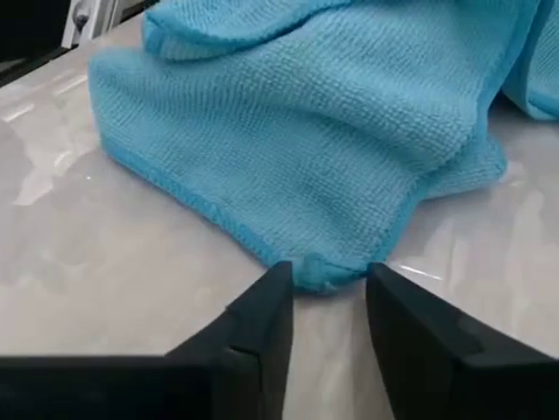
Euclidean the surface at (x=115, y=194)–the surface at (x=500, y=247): 5.2 in
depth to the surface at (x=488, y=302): 4.1 in
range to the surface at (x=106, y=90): 5.8 in
